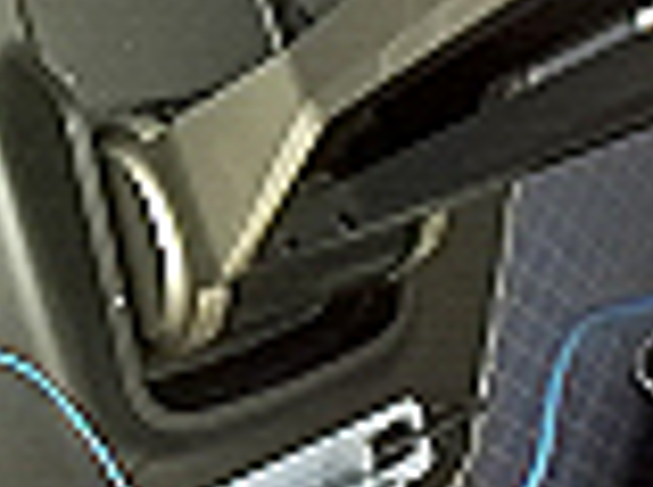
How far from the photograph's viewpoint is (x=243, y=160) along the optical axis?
297mm

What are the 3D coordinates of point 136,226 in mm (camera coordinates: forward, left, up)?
(353, 92, 8)

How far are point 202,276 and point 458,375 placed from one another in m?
0.282

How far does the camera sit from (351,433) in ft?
1.602

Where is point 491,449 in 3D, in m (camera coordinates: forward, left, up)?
(1.121, -0.235, -0.301)

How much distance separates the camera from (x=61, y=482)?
14.59 inches

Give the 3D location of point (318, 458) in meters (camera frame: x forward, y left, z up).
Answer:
(0.470, 0.006, -0.136)

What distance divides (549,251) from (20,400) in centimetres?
97.5

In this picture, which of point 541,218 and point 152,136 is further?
point 541,218

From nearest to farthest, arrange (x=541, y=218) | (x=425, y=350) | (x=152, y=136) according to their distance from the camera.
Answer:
(x=152, y=136)
(x=425, y=350)
(x=541, y=218)

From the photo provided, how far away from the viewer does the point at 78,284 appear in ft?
1.207

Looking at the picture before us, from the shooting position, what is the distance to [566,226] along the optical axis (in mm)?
1228

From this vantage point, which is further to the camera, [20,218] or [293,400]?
[293,400]

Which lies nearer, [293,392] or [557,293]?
[293,392]

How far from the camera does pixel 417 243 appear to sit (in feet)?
1.427

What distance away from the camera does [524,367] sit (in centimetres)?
117.3

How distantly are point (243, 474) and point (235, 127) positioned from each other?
0.234m

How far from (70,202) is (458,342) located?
0.313 m

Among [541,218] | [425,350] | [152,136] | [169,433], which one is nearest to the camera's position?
[152,136]

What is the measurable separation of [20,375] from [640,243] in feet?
3.950

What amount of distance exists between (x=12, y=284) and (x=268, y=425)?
18.0 cm

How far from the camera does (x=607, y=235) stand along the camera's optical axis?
129.5 cm

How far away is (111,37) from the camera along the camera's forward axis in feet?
1.457
